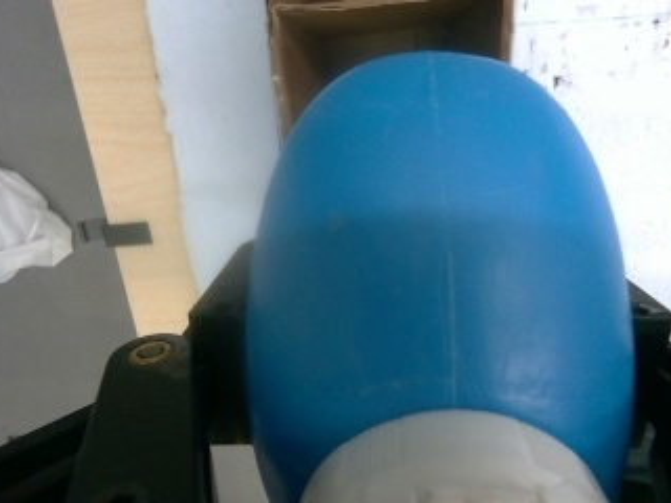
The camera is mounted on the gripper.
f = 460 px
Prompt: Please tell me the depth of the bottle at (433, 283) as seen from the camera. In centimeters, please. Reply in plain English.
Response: Close to 6.4 cm.

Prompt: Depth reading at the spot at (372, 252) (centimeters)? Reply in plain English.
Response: Somewhere near 6.7 cm.

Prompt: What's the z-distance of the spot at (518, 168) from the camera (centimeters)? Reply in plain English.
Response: About 6.9 cm from the camera.

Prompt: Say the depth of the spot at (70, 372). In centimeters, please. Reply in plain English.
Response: It's 125.5 cm away.

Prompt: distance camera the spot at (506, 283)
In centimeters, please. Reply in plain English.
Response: The spot at (506, 283) sits about 6.3 cm away.

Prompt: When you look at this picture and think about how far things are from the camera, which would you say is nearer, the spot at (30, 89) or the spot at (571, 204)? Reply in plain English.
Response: That's the spot at (571, 204).

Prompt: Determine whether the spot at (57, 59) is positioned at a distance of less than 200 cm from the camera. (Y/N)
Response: Y

